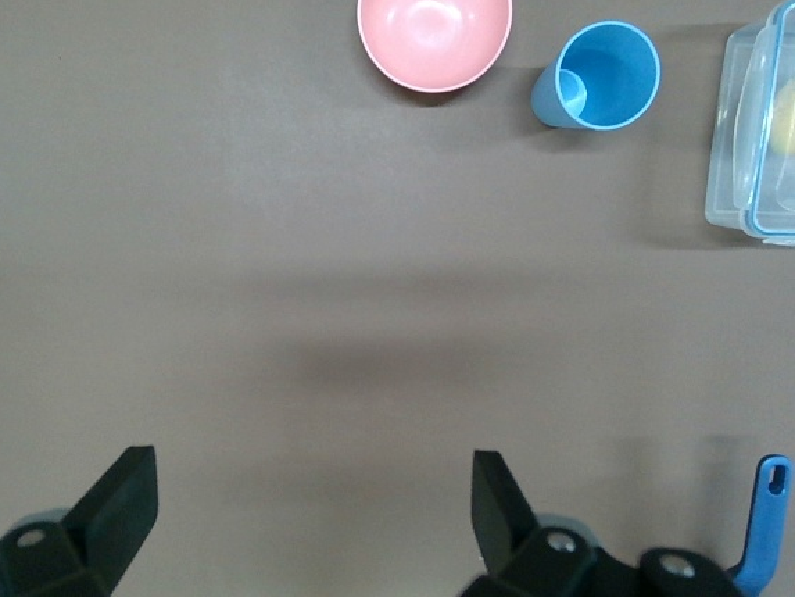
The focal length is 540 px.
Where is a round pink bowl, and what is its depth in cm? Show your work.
Position in the image: (434, 9)
Endpoints: (357, 12), (511, 12)
Apparent size = 511 - 357 = 154 px
True size: about 13.4 cm
Distance from the camera = focal length * true size / apparent size = 540 * 13.4 / 154 = 47.0 cm
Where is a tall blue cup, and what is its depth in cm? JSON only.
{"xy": [598, 74], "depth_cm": 48.8}
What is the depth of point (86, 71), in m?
0.522
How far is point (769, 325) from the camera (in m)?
0.553
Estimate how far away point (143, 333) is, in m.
0.559
